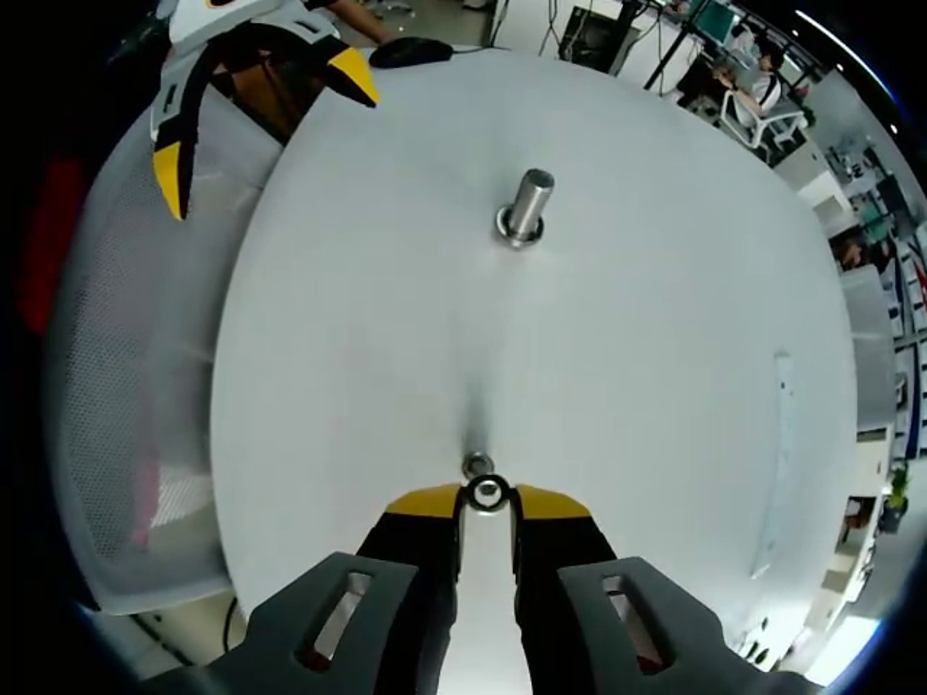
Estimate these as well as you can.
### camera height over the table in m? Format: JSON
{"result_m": 0.194}

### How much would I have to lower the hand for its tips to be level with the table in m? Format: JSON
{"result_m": 0.061}

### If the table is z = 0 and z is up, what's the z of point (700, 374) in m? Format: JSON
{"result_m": 0.000}

